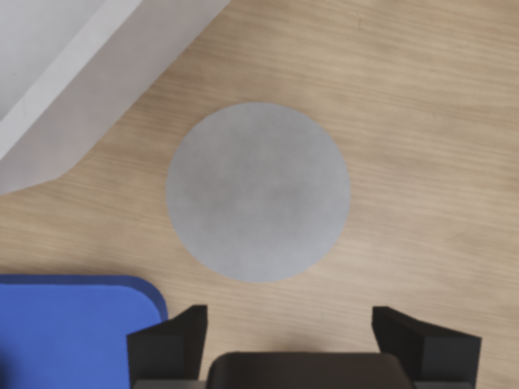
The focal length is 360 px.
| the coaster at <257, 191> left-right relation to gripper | left |
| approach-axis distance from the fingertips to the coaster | 0.054 m |
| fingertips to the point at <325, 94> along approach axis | 0.055 m |
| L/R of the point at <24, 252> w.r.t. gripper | left |
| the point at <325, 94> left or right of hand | right |
